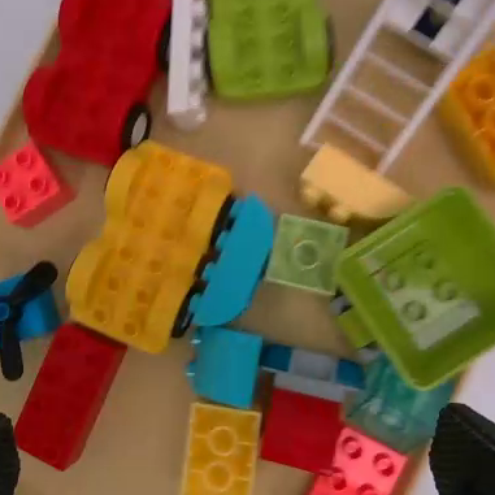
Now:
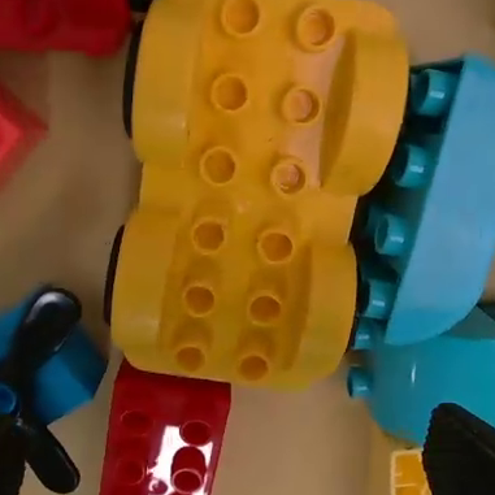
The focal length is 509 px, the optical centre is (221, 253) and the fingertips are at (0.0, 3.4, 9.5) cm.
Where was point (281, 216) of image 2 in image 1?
[162, 252]
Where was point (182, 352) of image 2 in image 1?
[96, 311]
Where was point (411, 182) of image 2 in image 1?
[218, 246]
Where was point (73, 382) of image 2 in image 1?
[40, 320]
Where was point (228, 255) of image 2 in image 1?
[134, 266]
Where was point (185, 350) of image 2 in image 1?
[98, 310]
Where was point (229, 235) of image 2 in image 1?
[135, 256]
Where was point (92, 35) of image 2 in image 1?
[103, 157]
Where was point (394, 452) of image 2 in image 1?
[193, 403]
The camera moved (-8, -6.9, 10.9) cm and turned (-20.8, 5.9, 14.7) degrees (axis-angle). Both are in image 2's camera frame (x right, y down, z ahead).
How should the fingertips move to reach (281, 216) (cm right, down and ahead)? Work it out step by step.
Match in image 1: (162, 252)
Lens distortion: small
Corrected for the turn = (162, 252) rotated by (20.8, -5.9, -14.7) degrees = (79, 83)
Shift in x = 79 - 281 = -202 px
Pixels from centre = 79 - 221 = -142 px
Depth = (focal length * move right - pixels from centre * move ahead) / shift = (509 * (-8) - (-142) * 10.9) / (-202) = (-4072 - (-1547.8)) / (-202) = -2524.2 / (-202) = 12.5 cm
Right of the camera = (x - centre x) * depth / focal length = (281 - 221) * 12.5 / 509 = 1.5 cm
Down from the camera = (y - centre y) * depth / focal length = (216 - 253) * 12.5 / 509 = -0.9 cm
Offset = (right, down, depth) - fingertips = (1.5, -0.9, 12.5) - (0.0, 3.4, 9.5) = (1.5, -4.3, 3.0) cm
Between the fingers? no
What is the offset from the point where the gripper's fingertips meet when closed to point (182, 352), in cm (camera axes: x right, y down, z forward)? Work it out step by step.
Match in image 1: (96, 311)
Lens distortion: small
Corrected for the turn = (96, 311) rotated by (20.8, -5.9, -14.7) degrees = (32, 163)
Shift in y = 163 - 352 = -189 px
Pixels from centre = 163 - 253 = -90 px
Depth = (focal length * move down - pixels from centre * move ahead) / shift = (509 * (-6.9) - (-90) * 10.9) / (-189) = (-3512.1 - (-981)) / (-189) = -2531.1 / (-189) = 13.4 cm
Right of the camera = (x - centre x) * depth / focal length = (182 - 221) * 13.4 / 509 = -1.0 cm
Down from the camera = (y - centre y) * depth / focal length = (352 - 253) * 13.4 / 509 = 2.6 cm
Offset = (right, down, depth) - fingertips = (-1.0, 2.6, 13.4) - (0.0, 3.4, 9.5) = (-1.0, -0.8, 3.9) cm
Between the fingers? no
